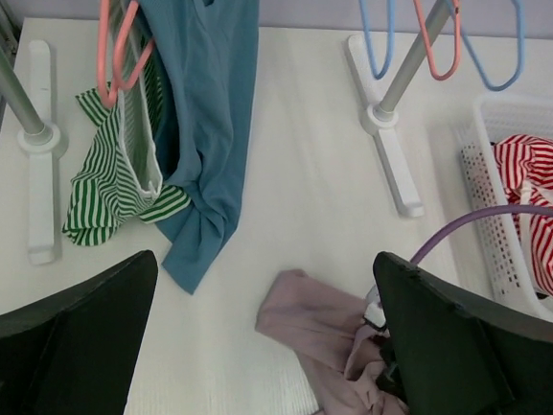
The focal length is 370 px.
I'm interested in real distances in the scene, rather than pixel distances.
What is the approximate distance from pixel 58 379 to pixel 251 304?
417mm

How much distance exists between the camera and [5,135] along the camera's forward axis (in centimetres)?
53.5

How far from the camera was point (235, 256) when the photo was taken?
511 mm

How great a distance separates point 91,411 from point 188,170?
1.076 feet

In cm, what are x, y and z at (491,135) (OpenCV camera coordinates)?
(35.9, -12.0, 62.5)

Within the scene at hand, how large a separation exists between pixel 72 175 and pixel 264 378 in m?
0.38

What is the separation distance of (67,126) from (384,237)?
1.646 feet

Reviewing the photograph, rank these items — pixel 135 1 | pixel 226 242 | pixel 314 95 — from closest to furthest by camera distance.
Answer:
pixel 135 1
pixel 226 242
pixel 314 95

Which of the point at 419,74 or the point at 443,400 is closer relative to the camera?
the point at 443,400

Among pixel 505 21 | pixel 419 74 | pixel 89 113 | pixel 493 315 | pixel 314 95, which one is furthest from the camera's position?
pixel 505 21

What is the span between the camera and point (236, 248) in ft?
1.69

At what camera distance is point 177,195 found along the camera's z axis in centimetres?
49.2

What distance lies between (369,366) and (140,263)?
0.39 meters

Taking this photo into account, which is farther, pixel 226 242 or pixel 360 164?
pixel 360 164

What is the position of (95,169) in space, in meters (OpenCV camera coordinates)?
(-0.246, -0.052, 0.503)

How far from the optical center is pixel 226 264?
50.5 cm

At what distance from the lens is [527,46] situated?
81.0 centimetres

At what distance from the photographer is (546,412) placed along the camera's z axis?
0.06m

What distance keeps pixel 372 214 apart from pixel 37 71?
21.92 inches

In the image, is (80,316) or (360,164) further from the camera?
(360,164)

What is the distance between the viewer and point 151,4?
20.5 cm

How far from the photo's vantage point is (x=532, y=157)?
534 mm

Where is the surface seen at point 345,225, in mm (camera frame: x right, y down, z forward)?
(102, 27, 556)
